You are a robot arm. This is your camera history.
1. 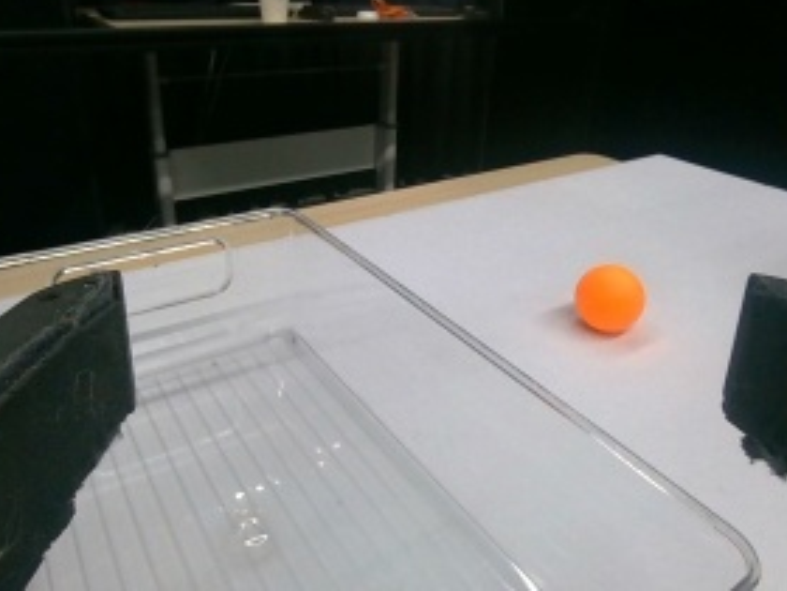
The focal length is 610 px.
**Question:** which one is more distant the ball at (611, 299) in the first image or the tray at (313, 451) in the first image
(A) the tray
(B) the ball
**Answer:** B

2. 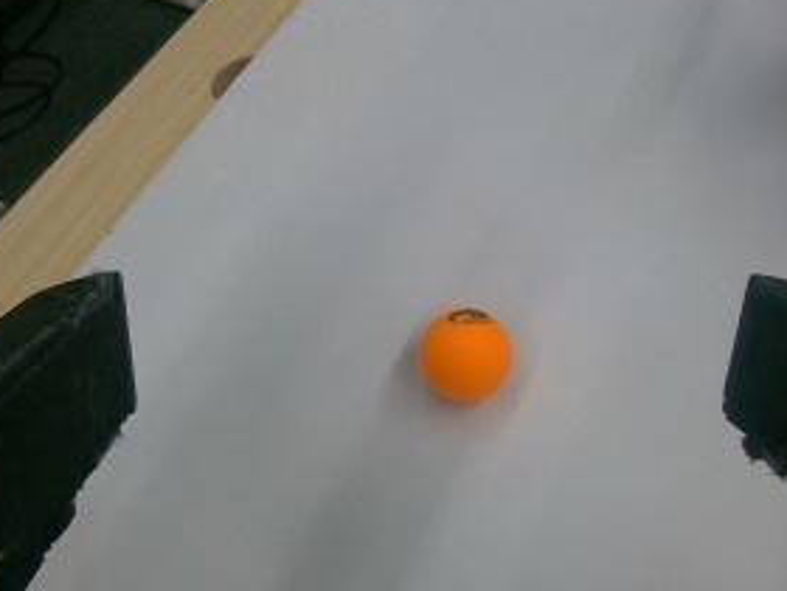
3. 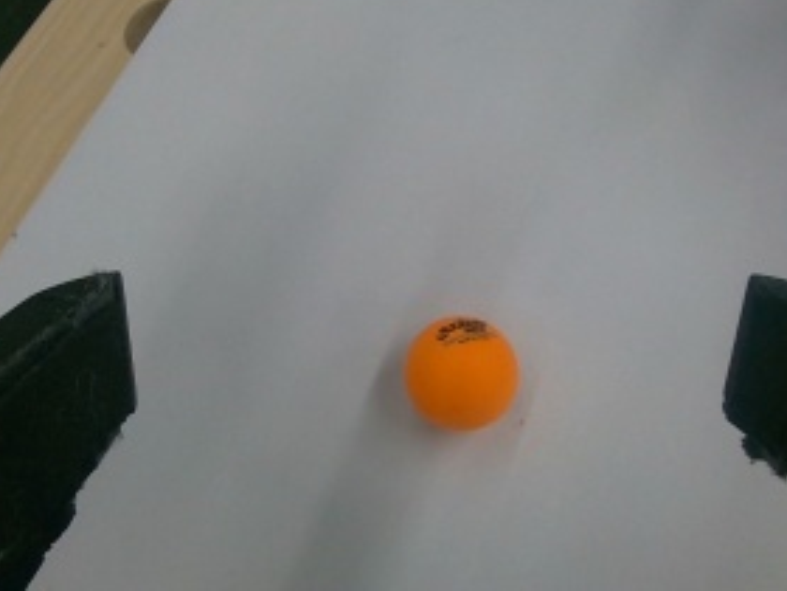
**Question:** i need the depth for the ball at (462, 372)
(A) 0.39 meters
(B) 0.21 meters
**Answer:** B

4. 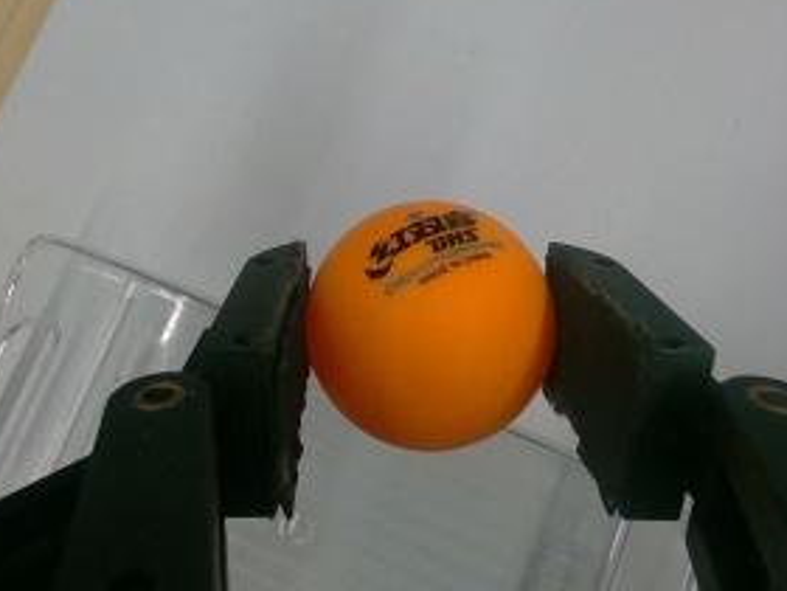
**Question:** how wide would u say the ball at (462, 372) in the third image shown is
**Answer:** 0.04 meters

